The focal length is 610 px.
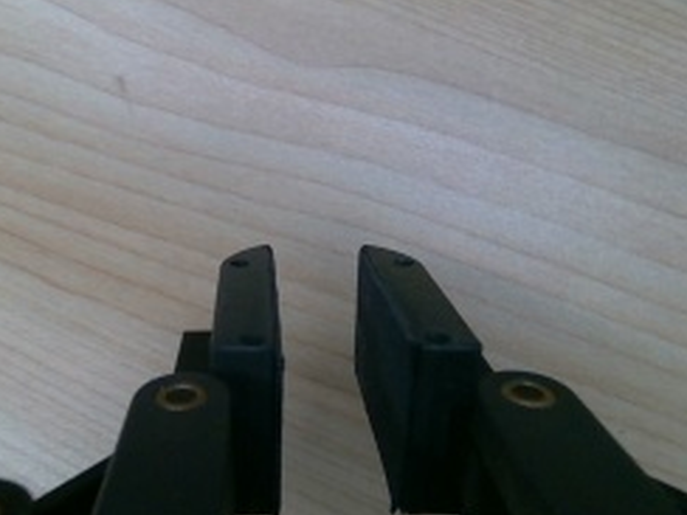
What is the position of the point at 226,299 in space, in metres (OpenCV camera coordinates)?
(-0.016, 0.006, 0.082)

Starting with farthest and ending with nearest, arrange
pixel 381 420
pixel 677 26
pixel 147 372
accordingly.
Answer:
pixel 677 26, pixel 147 372, pixel 381 420

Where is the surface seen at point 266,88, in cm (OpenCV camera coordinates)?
(-1.8, -3.8, 13.7)

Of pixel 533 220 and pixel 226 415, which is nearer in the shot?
pixel 226 415

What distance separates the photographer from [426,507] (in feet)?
0.258

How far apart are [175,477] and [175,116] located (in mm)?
97

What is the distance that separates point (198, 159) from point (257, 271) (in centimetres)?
5.3

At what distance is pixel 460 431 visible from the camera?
0.249 ft

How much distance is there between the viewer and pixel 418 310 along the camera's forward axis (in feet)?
0.264

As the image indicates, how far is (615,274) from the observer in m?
0.136

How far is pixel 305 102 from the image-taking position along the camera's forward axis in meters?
0.137

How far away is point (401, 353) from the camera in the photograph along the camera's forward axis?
0.077m

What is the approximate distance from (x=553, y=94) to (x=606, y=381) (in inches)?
2.47

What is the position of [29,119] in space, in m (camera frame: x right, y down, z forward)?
(-0.072, -0.032, 0.132)

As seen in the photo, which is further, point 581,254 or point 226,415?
point 581,254

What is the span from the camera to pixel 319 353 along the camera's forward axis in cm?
12.8

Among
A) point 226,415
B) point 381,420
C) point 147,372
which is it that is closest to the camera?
point 226,415

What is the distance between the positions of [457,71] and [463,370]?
0.088m

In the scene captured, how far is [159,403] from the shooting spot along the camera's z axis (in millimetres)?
66

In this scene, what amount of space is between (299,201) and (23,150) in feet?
0.209

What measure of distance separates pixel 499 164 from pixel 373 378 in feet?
0.224

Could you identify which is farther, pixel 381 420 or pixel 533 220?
pixel 533 220

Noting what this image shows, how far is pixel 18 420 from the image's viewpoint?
12.0 cm
